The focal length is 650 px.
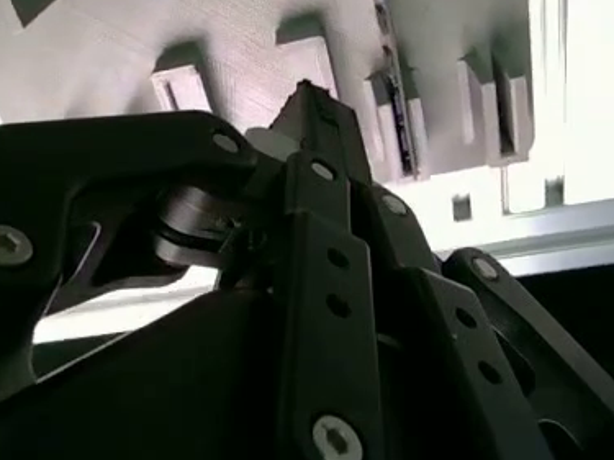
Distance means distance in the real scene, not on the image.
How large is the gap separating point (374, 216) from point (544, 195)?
0.602 feet

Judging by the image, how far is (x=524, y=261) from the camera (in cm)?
30.5

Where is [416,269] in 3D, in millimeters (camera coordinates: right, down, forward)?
(18, 6, 109)

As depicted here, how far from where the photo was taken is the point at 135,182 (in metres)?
0.099

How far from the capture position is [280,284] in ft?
0.304

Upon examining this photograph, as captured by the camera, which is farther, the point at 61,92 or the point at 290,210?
the point at 61,92

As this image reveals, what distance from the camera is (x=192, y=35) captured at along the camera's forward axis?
0.232 m

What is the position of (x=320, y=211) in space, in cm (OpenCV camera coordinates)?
(0.2, -0.3, 11.2)

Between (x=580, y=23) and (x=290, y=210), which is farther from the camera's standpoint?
(x=580, y=23)

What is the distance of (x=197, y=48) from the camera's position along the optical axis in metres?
0.235

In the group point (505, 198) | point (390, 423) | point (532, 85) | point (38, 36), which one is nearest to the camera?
point (390, 423)

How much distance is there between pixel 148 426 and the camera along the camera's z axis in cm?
6.7

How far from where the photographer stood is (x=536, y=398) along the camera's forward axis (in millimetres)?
112

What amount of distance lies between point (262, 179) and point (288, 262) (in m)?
0.034

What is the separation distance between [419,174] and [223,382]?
17.6cm

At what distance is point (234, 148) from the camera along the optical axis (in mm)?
119

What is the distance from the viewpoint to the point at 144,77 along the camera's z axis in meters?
0.242

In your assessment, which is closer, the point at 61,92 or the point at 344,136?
the point at 344,136

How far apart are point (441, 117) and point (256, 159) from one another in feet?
0.484

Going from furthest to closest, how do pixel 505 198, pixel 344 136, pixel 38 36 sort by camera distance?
pixel 505 198 → pixel 38 36 → pixel 344 136

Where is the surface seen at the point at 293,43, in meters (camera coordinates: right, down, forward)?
(-0.005, -0.065, 0.223)

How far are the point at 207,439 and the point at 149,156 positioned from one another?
0.049 meters
